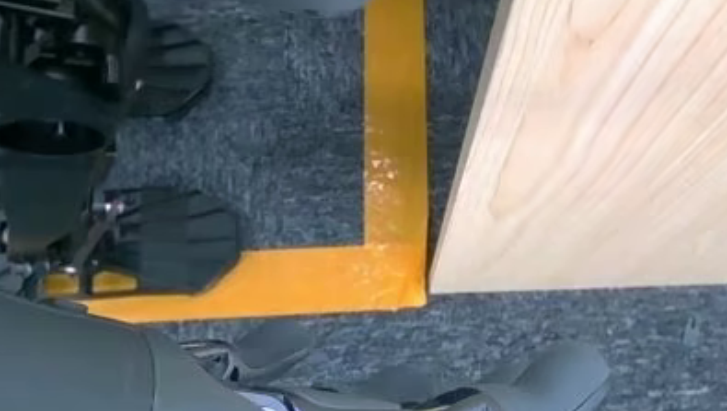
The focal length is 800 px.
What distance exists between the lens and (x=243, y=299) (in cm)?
77.3

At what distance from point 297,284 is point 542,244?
275 millimetres

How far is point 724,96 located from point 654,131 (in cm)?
4.4

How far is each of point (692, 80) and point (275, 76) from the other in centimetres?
57.1

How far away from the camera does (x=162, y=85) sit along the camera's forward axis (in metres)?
0.807

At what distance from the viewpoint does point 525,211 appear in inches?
19.68

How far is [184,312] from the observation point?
77.1 centimetres

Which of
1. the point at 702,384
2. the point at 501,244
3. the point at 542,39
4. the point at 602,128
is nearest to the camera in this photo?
the point at 542,39

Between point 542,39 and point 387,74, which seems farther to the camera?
point 387,74

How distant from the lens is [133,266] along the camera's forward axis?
0.755 m

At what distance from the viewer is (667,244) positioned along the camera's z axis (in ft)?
1.960

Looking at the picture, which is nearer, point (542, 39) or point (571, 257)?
point (542, 39)

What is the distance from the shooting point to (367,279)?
30.45 inches

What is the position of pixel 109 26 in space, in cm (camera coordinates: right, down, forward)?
(-11.3, -8.0, 35.4)

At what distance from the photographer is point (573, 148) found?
393 millimetres

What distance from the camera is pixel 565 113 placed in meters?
0.348

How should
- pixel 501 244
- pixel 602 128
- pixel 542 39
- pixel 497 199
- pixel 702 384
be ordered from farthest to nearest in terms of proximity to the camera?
pixel 702 384 > pixel 501 244 > pixel 497 199 > pixel 602 128 > pixel 542 39

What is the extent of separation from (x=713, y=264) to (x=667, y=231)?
0.147 metres

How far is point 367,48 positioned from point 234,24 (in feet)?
0.476

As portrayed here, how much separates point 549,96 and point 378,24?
539 mm

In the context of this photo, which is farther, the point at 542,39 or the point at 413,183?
the point at 413,183

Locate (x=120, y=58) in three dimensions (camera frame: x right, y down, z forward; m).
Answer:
(-0.110, -0.067, 0.361)

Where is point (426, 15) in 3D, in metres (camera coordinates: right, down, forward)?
(0.068, -0.205, 0.847)
